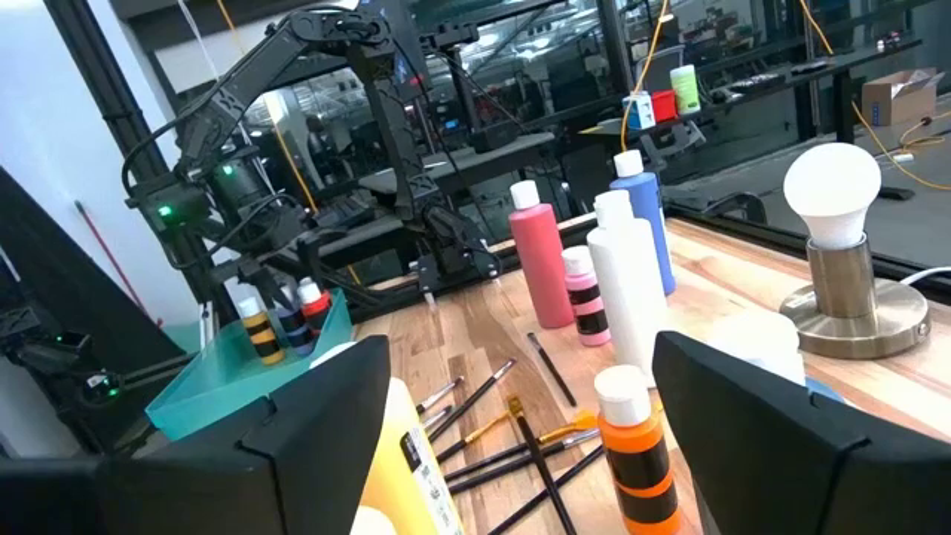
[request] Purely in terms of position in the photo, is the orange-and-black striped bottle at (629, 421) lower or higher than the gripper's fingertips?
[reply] Lower
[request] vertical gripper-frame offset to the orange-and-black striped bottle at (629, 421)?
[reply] Down: 4.1 inches
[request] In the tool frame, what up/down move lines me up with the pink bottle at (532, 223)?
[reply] Down: 3.1 inches
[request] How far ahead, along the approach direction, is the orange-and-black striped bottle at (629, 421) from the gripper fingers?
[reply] About 4.3 inches
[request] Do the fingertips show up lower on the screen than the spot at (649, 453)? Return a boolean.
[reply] False
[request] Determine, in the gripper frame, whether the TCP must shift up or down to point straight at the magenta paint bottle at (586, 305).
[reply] Down
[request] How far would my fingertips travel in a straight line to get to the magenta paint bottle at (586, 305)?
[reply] About 14.8 inches
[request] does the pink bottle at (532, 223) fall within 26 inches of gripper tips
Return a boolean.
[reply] True
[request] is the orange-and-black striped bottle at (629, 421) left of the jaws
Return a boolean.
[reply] False
